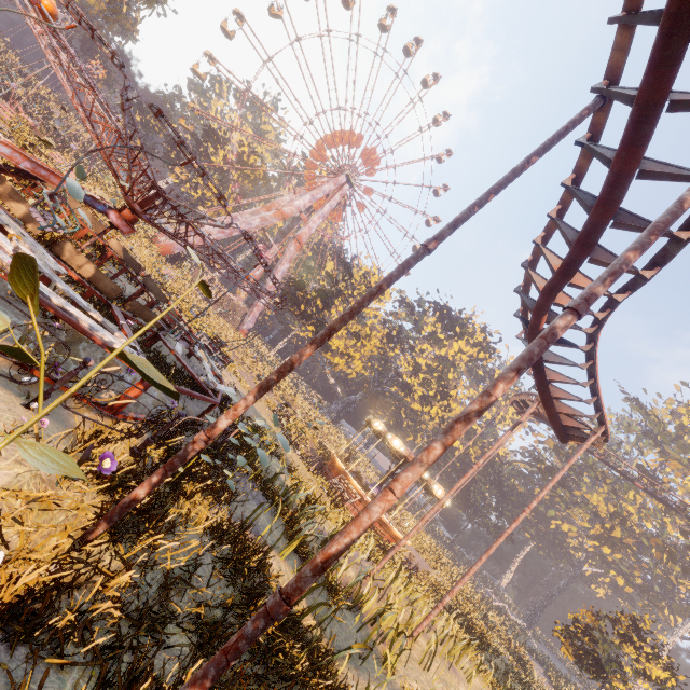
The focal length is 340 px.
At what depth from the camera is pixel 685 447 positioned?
153ft

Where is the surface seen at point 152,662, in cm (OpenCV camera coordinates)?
(-175, 289, 314)

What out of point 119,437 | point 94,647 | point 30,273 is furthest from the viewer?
point 119,437

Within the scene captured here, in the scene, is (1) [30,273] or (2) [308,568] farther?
(2) [308,568]

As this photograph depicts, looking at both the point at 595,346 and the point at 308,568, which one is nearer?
the point at 308,568

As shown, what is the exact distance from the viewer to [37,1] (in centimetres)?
604

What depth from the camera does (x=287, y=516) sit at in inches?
406

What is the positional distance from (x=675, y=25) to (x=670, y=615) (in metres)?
65.4

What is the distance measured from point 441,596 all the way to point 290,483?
15.3 meters

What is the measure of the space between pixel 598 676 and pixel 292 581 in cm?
2599

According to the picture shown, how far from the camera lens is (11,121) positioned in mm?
21938

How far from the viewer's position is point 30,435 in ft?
14.3

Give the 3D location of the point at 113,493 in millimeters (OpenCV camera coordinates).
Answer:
(-3092, 1982, 4613)

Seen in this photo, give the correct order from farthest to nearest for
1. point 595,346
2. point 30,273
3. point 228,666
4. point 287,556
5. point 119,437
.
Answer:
point 595,346, point 287,556, point 119,437, point 228,666, point 30,273

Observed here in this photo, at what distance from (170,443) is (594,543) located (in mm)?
57287

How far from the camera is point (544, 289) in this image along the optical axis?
799 cm

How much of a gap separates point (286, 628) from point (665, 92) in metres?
9.56

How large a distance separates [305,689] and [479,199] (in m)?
7.92

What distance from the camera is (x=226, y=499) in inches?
325

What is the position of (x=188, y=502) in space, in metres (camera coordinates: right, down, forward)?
(-2.83, 2.85, 6.22)

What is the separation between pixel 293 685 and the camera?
4.96 m

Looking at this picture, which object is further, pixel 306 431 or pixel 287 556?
pixel 306 431

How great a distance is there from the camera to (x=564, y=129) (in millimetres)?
5383
